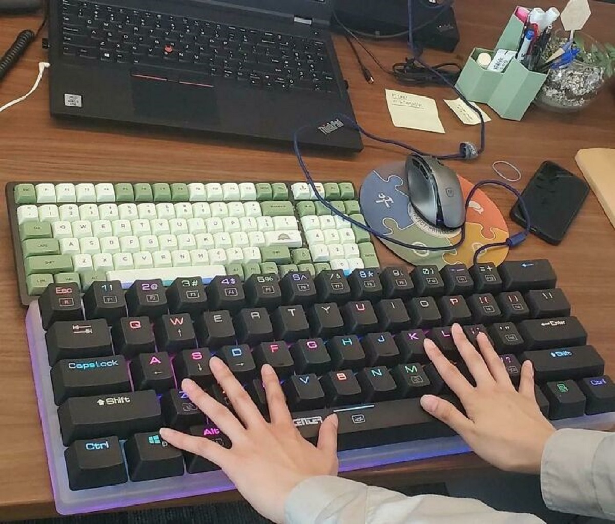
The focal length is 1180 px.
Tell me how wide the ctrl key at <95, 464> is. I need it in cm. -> 4.9 cm.
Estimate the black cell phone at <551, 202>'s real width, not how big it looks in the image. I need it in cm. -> 7.1 cm.
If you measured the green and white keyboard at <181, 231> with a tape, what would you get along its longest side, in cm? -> 35.5 cm.
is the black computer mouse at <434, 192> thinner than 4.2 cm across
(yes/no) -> No.
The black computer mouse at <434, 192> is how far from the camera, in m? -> 1.331 m.
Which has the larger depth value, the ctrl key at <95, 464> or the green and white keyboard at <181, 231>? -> The green and white keyboard.
